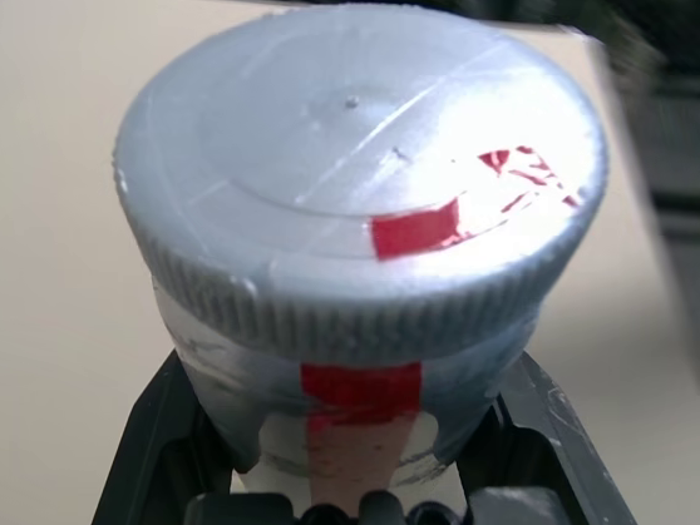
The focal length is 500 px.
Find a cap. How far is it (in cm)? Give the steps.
Location: (358, 183)
Edge pixels: (118, 185), (604, 185)
Size in the image = 604 - 118 = 486 px
Real size ≈ 5.6 cm
Distance = focal length · real size / size in the image = 500 · 5.6 / 486 = 5.8 cm
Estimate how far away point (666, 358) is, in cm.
32.1
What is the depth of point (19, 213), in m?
0.374
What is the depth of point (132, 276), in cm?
34.0
